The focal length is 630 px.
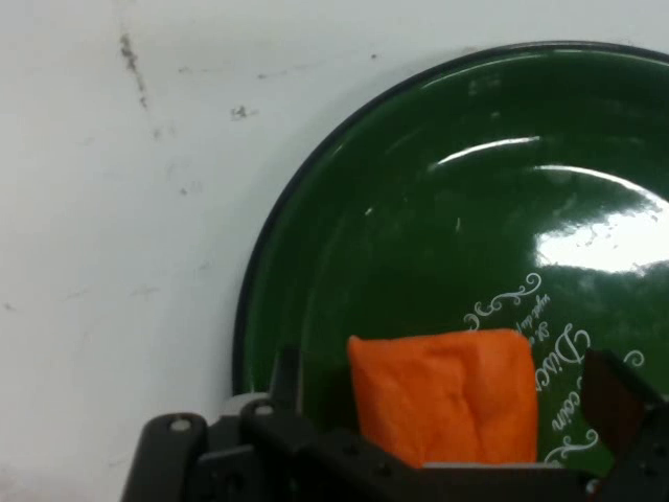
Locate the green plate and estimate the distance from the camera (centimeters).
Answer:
(439, 220), 24.9 centimeters

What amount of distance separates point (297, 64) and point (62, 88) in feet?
0.345

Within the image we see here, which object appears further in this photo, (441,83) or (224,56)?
(224,56)

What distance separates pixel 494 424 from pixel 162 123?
183 mm

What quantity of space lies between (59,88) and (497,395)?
0.743ft

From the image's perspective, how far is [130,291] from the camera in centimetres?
25.5

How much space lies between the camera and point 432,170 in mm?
252

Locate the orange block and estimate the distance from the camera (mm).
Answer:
[450,395], 187 mm

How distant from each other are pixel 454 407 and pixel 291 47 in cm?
17.1

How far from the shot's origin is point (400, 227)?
9.83 inches

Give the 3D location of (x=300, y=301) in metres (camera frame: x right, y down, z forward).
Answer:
(-0.013, 0.019, 0.234)

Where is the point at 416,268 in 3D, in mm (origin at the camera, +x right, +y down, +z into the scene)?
(32, 7, 246)

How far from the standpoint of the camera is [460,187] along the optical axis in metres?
0.252

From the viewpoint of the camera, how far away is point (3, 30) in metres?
0.293

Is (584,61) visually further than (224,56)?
No

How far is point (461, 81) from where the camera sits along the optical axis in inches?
9.36

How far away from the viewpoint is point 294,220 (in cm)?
23.2

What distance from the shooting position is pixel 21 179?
0.896ft
